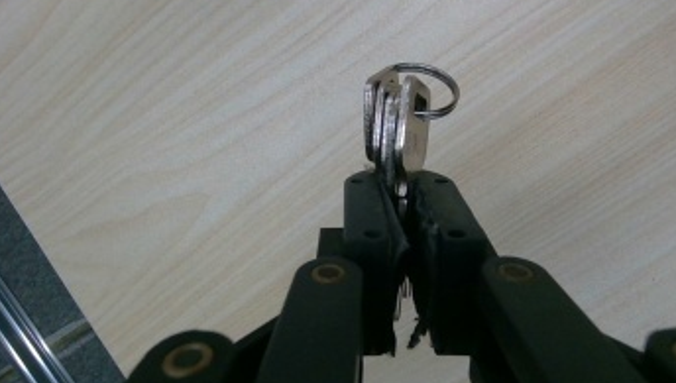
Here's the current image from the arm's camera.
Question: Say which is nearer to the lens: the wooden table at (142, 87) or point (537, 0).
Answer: point (537, 0)

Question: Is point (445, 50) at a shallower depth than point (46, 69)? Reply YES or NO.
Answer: YES

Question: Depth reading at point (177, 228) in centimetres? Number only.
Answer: 20.2

